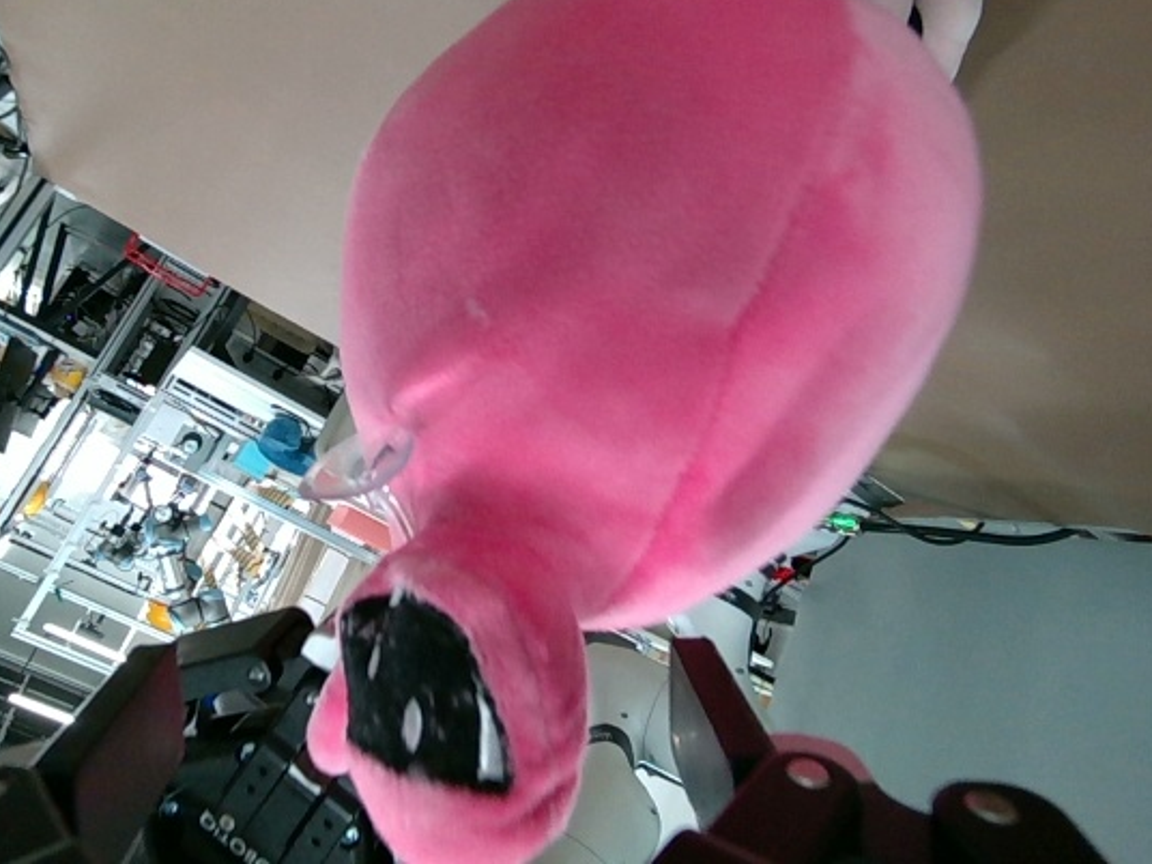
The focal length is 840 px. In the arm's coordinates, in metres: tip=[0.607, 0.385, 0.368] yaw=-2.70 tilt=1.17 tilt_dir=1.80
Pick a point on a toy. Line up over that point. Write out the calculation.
Toy: pixel (663, 228)
Spot straight below the gripper: (490, 517)
Offset right in the image ≈ 0.008 m
Offset up in the image ≈ 0.021 m
Image right, in the arm's axes = (cos(yaw), sin(yaw)) = (cos(-2.70), sin(-2.70)) = (-0.904, -0.427)
Image up, in the arm's axes = (-sin(yaw), cos(yaw)) = (0.427, -0.904)
Move = offset right × image right + offset up × image up = 0.008 × (-0.904, -0.427) + 0.021 × (0.427, -0.904) = (0.002, -0.022) m
Goal = tip + move = (0.607, 0.385) + (0.002, -0.022) = (0.609, 0.363) m
Distance to move = √(0.002² + (-0.022)²) = 0.022 m
Lined up before the move (within 0.02 m)? 0.022 ≥ 0.02, so no
